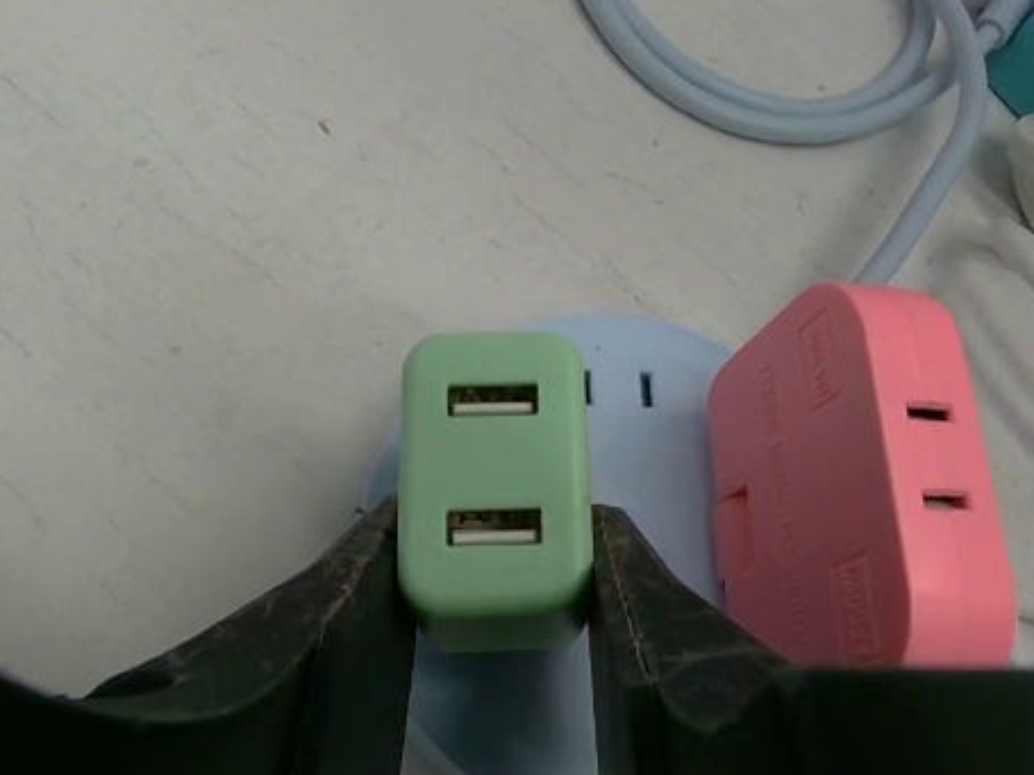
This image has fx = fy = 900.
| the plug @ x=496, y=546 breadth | 0.025 m |
